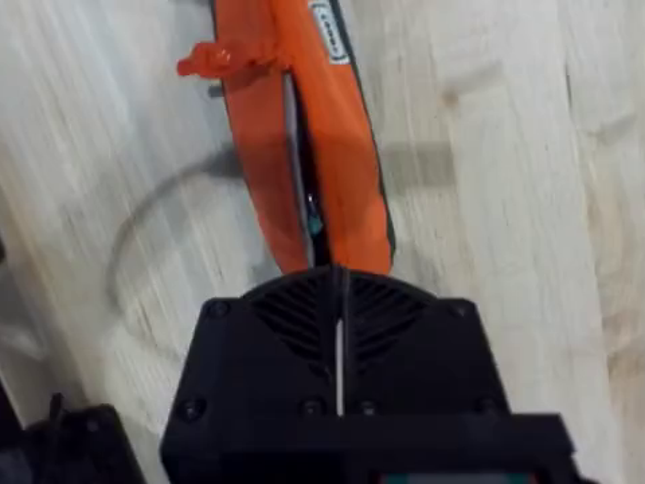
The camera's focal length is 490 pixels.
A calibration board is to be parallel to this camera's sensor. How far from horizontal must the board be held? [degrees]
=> 14
